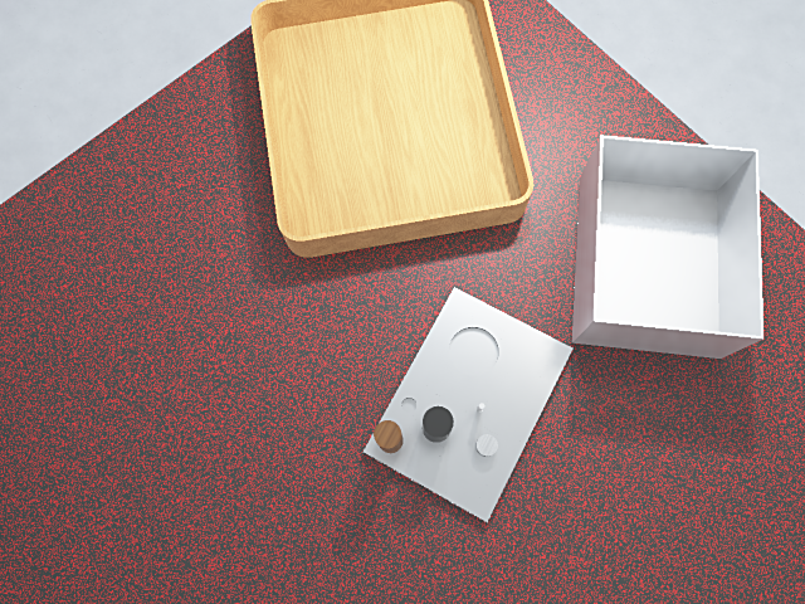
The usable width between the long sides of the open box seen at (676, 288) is 14.3cm.
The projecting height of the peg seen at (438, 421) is 5.6cm.
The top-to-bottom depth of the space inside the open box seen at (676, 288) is 8.6cm.
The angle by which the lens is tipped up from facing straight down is 16 degrees.
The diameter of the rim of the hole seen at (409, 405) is 1.5cm.
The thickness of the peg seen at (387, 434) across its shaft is 2.4cm.
